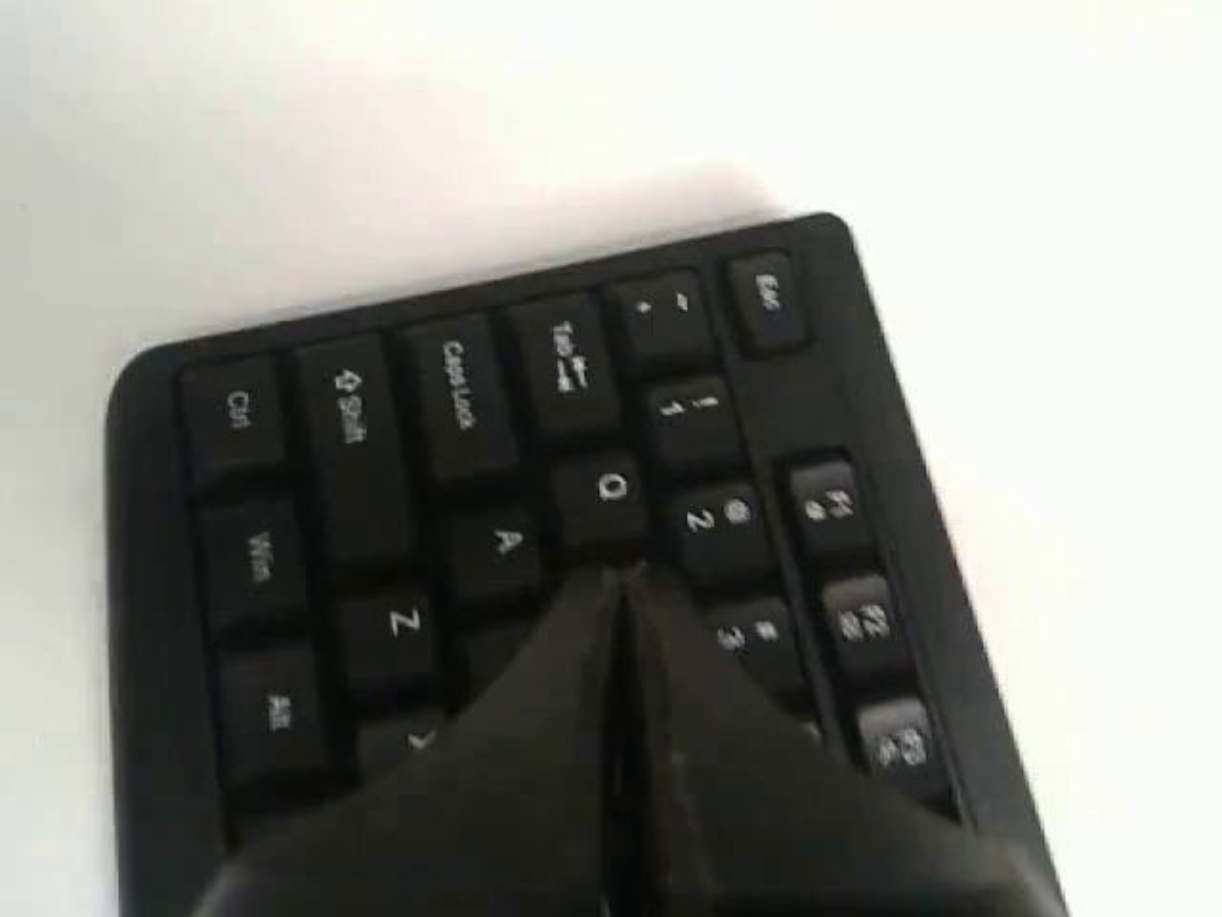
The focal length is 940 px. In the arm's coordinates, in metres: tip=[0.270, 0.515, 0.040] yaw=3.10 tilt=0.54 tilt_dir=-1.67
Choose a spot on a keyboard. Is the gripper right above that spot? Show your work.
Keyboard: pixel (354, 495)
Going straight down, the gripper lands at: (603, 658)
Error right in the picture: about -0.042 m
Error up in the picture: about 0.026 m
Picture right, in the arm's axes = (cos(yaw), sin(yaw)) = (cos(3.10), sin(3.10)) = (-0.999, 0.042)
Picture up, in the arm's axes = (-sin(yaw), cos(yaw)) = (-0.042, -0.999)
Move = error right * picture right + error up * picture up = -0.042 * (-0.999, 0.042) + 0.026 * (-0.042, -0.999) = (0.041, -0.028) m
Goal = tip + move = (0.270, 0.515) + (0.041, -0.028) = (0.311, 0.487) m
Distance to move = sqrt(0.041^2 + (-0.028)^2) = 0.050 m
Lined up (within 0.02 m)? 0.050 >= 0.02, so no
